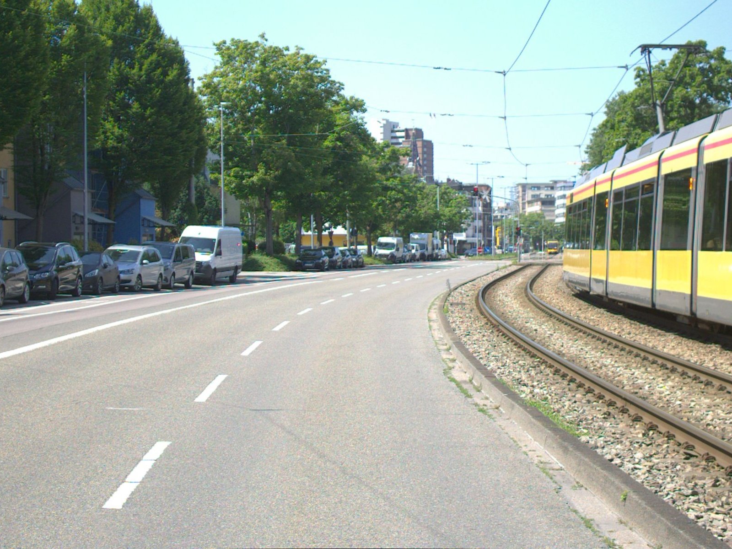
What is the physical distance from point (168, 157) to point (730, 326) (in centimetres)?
5257

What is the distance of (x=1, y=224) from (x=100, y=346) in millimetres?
37712

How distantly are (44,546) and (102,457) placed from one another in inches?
126

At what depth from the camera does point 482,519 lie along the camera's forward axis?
8.99m

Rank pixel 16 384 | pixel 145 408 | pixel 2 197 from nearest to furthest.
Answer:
pixel 145 408, pixel 16 384, pixel 2 197

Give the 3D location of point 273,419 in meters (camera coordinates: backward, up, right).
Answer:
(-13.61, -1.25, -0.80)

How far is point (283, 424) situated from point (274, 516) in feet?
14.2

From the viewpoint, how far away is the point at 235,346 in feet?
73.3

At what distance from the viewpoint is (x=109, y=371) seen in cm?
1807

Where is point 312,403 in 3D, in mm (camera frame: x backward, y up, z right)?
(-14887, -1216, -510)

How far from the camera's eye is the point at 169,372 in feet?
59.6

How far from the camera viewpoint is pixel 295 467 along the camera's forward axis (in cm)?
1079

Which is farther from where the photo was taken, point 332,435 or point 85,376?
point 85,376

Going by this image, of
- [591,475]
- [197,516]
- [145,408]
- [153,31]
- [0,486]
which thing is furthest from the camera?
[153,31]

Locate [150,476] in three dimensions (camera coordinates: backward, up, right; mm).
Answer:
(-10374, -1326, -1427)

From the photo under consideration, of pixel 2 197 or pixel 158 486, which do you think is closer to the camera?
pixel 158 486

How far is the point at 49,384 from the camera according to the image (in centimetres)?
1653

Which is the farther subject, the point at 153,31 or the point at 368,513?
the point at 153,31

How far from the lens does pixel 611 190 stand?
120ft

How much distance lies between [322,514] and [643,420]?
523 centimetres

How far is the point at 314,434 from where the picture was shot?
1265 cm

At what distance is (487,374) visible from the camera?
57.8 ft

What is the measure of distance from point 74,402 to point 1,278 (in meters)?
28.4
